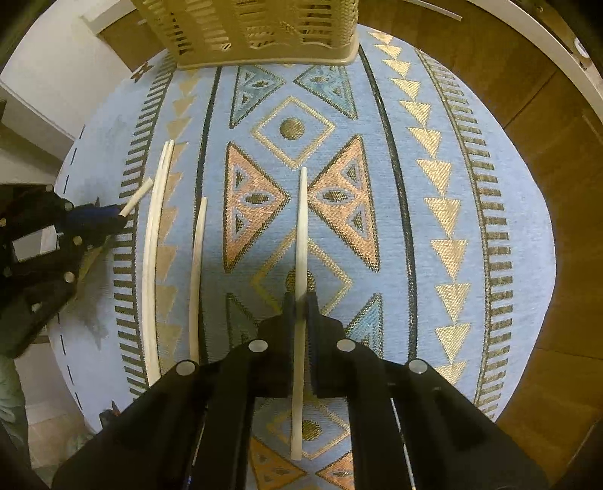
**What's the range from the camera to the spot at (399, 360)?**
0.121 meters

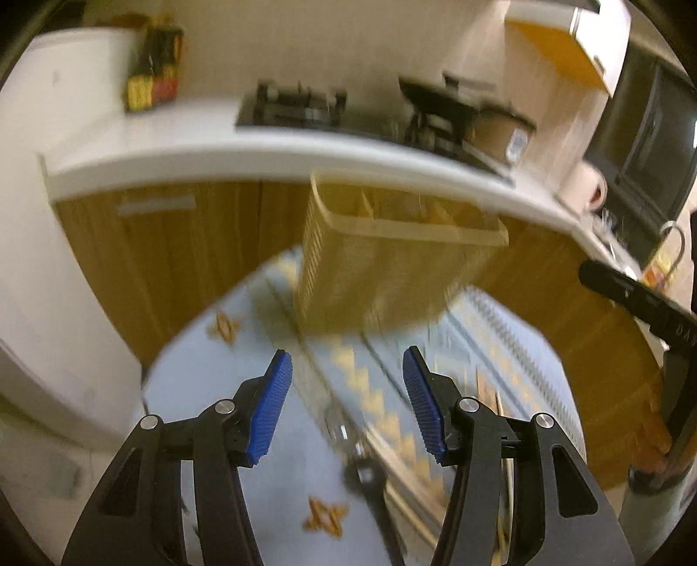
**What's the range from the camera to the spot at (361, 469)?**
0.199 meters

